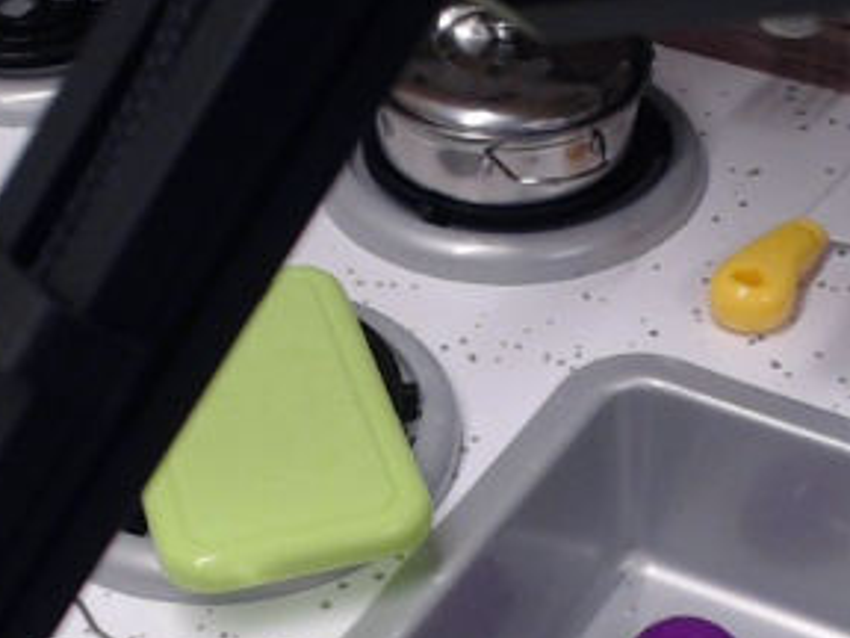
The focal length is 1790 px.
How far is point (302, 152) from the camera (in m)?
0.17
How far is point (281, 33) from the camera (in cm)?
16.5
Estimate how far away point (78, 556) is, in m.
0.18
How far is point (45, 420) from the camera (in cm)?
17.1
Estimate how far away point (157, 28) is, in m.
0.17
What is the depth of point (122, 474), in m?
0.18
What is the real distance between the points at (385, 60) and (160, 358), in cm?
3.6
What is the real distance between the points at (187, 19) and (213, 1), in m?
0.003
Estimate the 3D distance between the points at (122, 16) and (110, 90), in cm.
0.8
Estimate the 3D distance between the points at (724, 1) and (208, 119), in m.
0.05
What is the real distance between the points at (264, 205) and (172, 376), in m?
0.02
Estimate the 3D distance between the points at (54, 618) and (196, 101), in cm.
5.5
